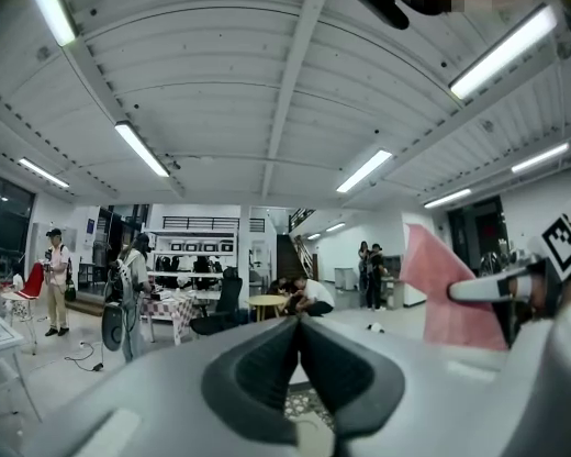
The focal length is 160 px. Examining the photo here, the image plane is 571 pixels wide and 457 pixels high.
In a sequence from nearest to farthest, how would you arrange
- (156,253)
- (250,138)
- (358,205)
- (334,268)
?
(250,138), (156,253), (358,205), (334,268)

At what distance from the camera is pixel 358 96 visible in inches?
55.63

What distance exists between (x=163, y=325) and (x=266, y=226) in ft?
12.630

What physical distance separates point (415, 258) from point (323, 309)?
9.204 feet

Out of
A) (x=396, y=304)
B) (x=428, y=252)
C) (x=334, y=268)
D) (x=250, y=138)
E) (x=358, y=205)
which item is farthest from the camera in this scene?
(x=334, y=268)

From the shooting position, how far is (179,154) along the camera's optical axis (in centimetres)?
227.3

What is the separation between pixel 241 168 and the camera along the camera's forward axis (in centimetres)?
283.7

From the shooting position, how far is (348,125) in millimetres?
1864

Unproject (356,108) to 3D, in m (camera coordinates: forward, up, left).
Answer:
(1.576, 1.396, -0.791)

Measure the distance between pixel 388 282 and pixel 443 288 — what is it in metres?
4.189

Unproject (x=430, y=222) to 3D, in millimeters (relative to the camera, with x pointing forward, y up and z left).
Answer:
(3819, 216, -4202)

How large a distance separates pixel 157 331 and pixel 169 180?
2.756 meters

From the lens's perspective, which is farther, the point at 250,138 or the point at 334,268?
the point at 334,268

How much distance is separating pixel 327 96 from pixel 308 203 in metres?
2.711

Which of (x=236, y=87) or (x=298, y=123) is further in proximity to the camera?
(x=298, y=123)

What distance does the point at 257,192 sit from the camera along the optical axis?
384.7 cm

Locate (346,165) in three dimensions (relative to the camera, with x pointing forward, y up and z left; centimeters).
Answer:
(275.8, 114.3, -107.9)

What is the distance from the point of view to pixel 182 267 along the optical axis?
14.943 feet

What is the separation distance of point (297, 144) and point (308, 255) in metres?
3.625

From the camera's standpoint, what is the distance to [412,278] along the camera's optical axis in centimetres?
17.6

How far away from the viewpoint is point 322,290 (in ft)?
8.984

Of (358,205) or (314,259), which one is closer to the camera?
(358,205)

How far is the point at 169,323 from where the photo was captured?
265.3cm
